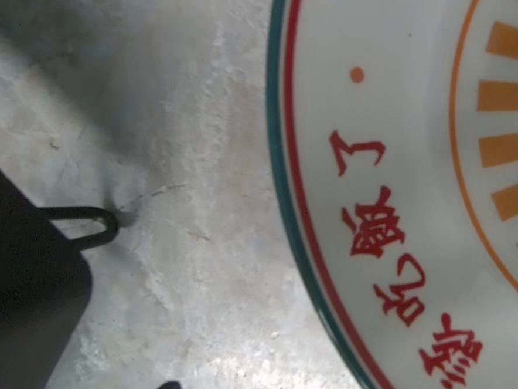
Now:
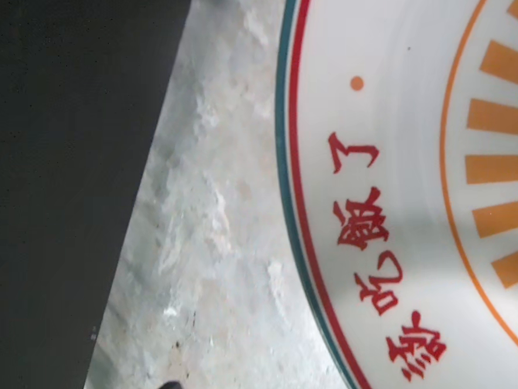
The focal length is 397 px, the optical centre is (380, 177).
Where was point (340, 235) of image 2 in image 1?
moved
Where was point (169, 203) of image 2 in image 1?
out of view
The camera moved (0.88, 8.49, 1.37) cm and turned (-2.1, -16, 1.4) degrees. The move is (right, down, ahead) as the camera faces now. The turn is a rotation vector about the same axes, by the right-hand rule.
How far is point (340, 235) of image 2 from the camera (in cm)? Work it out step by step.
Match in image 1: it moved, so can't triangulate
Estimated depth ≈ 11.5 cm
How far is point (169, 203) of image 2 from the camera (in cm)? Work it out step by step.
Match in image 1: out of view, so can't triangulate
Estimated depth ≈ 18.5 cm
